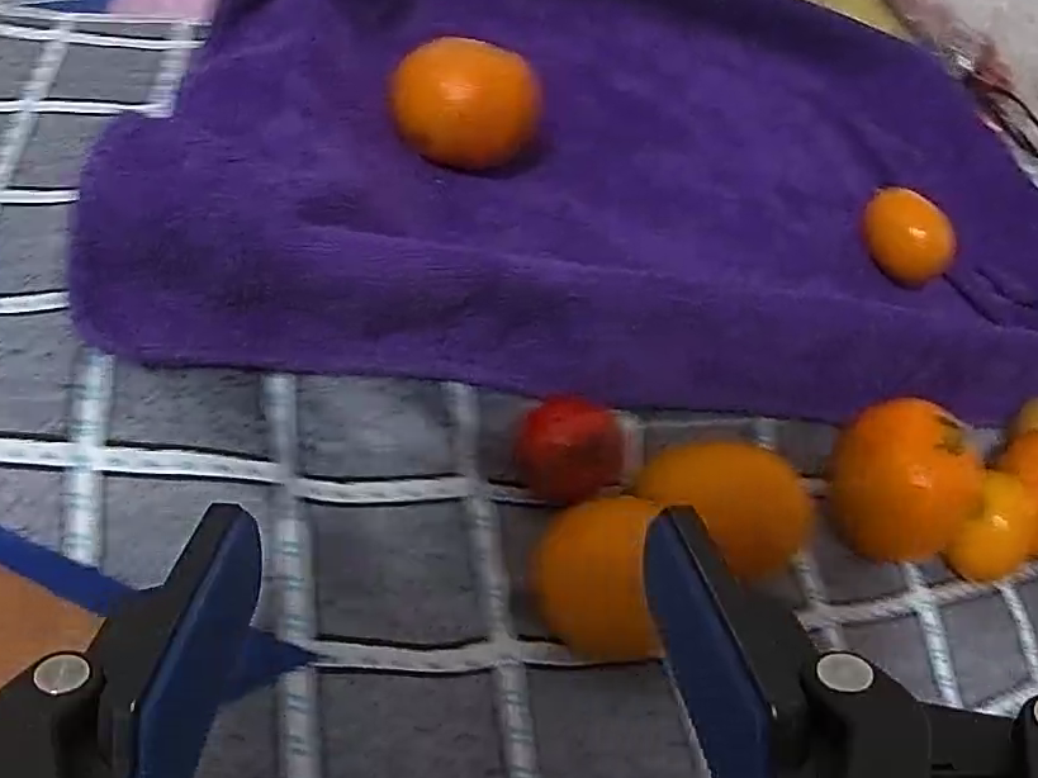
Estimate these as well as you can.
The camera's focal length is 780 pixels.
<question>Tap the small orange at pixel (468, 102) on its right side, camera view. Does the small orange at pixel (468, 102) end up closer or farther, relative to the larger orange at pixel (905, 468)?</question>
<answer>farther</answer>
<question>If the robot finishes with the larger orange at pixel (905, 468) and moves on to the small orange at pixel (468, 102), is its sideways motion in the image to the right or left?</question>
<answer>left</answer>
